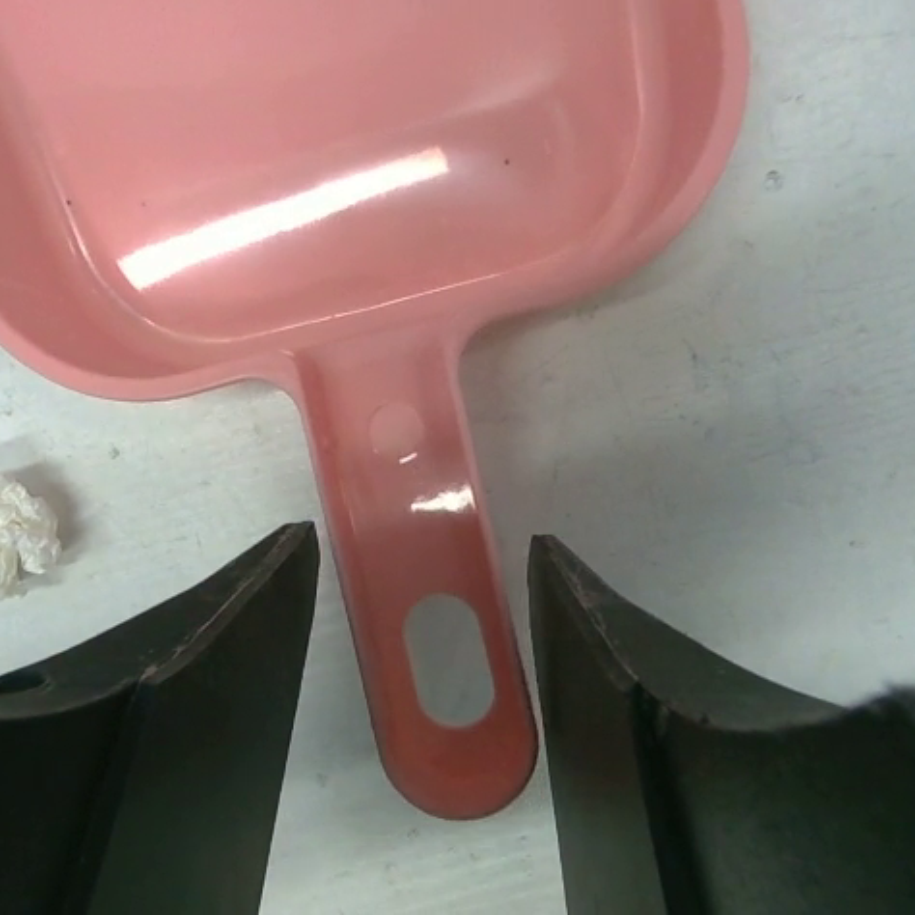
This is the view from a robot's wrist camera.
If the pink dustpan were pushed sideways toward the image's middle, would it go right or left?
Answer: right
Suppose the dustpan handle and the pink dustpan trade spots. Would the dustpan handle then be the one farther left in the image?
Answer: yes
